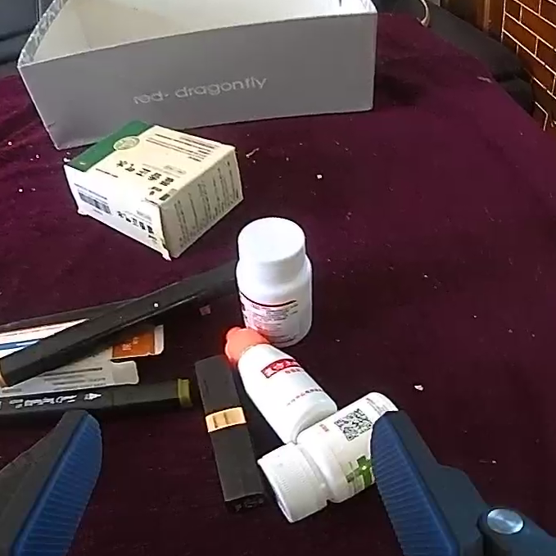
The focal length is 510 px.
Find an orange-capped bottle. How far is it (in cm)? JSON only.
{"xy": [284, 379], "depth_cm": 21.0}
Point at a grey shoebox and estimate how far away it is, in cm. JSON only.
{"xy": [210, 76], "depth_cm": 36.9}
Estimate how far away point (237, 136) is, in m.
0.397
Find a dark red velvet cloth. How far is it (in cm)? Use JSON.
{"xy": [464, 281], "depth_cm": 26.5}
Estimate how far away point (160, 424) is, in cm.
23.1
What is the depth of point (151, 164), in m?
0.310
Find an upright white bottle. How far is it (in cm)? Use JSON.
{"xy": [276, 281], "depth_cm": 22.3}
